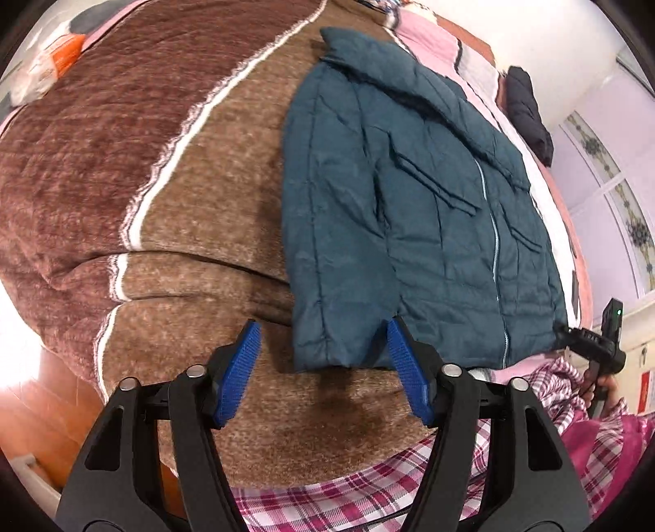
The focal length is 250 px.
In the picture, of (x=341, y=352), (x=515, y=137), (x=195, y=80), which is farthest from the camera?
(x=515, y=137)

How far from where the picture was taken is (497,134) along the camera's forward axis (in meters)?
0.330

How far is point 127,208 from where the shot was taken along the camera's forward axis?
0.132m

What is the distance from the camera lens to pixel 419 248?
0.188 meters

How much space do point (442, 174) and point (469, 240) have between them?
0.254 feet

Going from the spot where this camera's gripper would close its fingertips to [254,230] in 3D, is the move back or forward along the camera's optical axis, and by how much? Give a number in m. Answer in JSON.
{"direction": "forward", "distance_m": 0.029}

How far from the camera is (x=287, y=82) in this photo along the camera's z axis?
237 mm

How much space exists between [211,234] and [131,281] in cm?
6.6

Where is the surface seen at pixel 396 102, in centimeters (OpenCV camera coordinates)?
(9.2, -20.3, 26.0)

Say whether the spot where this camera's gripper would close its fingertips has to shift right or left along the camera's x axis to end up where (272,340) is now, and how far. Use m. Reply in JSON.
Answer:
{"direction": "left", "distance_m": 0.029}

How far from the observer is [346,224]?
155mm

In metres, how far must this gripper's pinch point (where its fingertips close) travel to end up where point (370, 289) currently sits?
0.034

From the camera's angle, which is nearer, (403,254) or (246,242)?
(246,242)

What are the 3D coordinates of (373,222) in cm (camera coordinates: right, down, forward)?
(3.5, -2.8, 17.0)

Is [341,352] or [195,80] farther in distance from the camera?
[195,80]

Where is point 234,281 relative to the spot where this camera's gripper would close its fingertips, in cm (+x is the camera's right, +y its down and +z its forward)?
(-5.4, -2.3, 1.6)

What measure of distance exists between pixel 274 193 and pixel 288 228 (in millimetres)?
58

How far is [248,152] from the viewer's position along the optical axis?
185mm

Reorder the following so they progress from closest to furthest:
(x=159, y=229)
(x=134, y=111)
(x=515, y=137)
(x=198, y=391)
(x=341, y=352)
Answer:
(x=198, y=391) < (x=341, y=352) < (x=159, y=229) < (x=134, y=111) < (x=515, y=137)

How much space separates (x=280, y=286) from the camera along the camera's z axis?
156mm

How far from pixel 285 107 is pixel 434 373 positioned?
257 mm

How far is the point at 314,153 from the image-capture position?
0.524 ft

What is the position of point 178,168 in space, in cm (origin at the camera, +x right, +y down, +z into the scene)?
(-11.1, -7.2, 15.8)

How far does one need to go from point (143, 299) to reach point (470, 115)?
1.543ft

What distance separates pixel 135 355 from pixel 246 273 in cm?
8.7

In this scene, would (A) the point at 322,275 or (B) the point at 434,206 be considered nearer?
(A) the point at 322,275

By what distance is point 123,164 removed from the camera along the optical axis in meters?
0.139
